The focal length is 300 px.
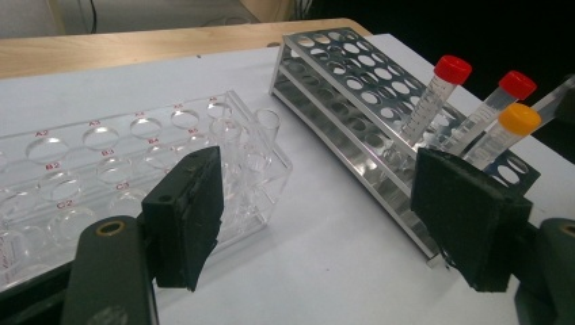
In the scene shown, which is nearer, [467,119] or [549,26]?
[467,119]

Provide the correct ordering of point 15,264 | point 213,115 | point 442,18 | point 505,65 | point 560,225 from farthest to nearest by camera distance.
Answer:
point 442,18
point 505,65
point 213,115
point 15,264
point 560,225

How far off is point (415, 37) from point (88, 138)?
1.132 meters

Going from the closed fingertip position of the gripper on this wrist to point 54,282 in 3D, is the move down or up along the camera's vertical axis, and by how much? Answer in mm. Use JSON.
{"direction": "down", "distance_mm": 22}

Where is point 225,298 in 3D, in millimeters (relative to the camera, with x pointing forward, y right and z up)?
(190, -40, -88)

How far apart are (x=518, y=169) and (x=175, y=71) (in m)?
0.351

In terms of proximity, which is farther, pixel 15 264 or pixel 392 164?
pixel 392 164

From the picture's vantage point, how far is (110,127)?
0.547 feet

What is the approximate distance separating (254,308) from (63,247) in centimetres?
11.6

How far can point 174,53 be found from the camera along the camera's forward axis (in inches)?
15.12

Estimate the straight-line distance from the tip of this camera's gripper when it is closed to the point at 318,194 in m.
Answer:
0.159

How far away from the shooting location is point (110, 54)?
0.350 metres

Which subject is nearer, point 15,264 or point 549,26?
point 15,264

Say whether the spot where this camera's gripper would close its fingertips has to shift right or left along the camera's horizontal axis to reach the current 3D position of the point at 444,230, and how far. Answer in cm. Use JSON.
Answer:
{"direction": "right", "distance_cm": 3.7}

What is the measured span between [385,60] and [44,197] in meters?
0.314

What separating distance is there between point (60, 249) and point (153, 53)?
31.6 centimetres

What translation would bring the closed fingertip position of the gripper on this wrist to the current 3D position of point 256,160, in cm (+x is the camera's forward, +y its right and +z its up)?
(6.7, -2.8, 0.3)

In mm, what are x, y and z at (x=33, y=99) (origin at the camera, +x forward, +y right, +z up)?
(252, -219, 55)

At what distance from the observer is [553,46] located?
743 millimetres

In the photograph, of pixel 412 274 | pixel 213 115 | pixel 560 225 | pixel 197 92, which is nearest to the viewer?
pixel 560 225

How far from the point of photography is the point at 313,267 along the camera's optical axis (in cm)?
22.0

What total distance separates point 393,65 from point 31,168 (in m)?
0.309

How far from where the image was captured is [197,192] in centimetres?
7.5

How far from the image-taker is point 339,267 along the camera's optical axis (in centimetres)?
22.6

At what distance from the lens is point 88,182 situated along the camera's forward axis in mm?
143

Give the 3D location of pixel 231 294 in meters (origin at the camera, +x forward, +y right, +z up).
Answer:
(0.193, -0.037, -0.087)

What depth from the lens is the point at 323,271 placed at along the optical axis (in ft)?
0.723
